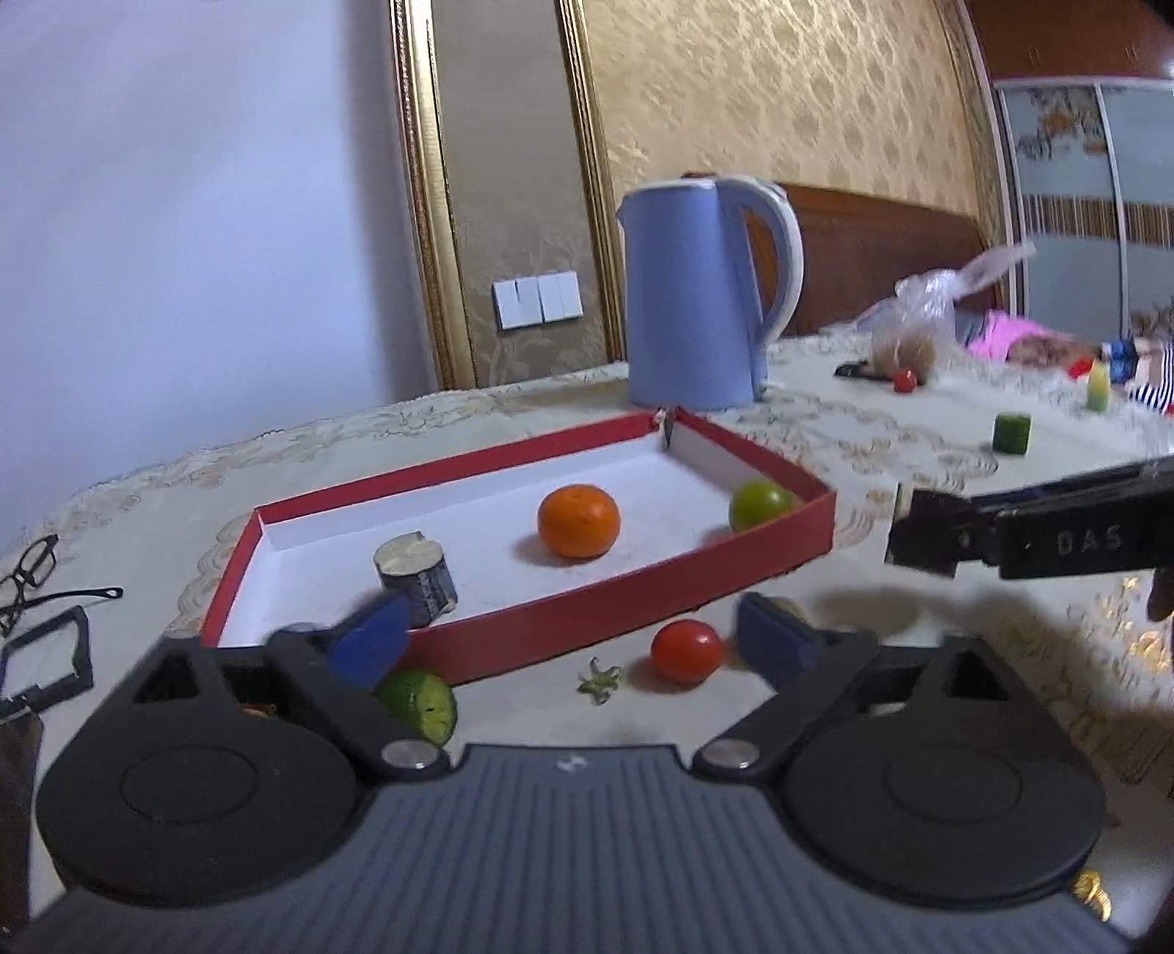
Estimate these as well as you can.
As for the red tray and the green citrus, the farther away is the green citrus.
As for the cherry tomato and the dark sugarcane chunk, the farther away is the dark sugarcane chunk.
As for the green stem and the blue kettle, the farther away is the blue kettle.
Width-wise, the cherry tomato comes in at 29 mm.
